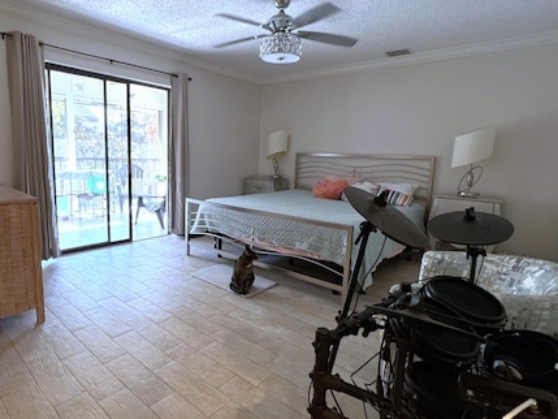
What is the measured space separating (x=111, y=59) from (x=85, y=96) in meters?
0.55

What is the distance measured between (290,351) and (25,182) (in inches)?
115

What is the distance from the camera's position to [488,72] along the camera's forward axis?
13.0 ft

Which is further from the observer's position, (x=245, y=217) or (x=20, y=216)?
(x=245, y=217)

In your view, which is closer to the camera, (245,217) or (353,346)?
(353,346)

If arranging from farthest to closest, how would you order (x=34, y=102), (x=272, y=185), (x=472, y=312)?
(x=272, y=185) → (x=34, y=102) → (x=472, y=312)

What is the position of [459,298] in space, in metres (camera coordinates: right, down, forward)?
(0.58, 0.29, 1.18)

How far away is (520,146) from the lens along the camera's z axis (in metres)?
3.88

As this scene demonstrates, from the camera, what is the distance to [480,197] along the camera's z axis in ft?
13.3

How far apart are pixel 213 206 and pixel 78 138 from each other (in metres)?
1.99

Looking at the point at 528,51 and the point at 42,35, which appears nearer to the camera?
the point at 42,35

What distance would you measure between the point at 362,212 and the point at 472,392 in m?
0.60

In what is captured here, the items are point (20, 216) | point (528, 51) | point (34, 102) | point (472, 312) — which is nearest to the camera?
point (472, 312)

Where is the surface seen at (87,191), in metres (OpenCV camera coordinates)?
(-2.60, -0.24, 4.26)

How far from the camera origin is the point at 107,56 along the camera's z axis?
11.9 ft

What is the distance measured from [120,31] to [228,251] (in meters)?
2.78

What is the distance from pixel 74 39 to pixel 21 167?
4.82 feet

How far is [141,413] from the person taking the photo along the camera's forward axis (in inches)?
61.2

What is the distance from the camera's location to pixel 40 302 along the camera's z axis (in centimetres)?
219

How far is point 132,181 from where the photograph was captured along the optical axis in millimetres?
4276

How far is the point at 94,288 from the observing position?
2.83 m

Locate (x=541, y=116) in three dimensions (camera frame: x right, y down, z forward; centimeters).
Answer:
(268, -97, 376)

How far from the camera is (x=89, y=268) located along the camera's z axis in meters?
3.29
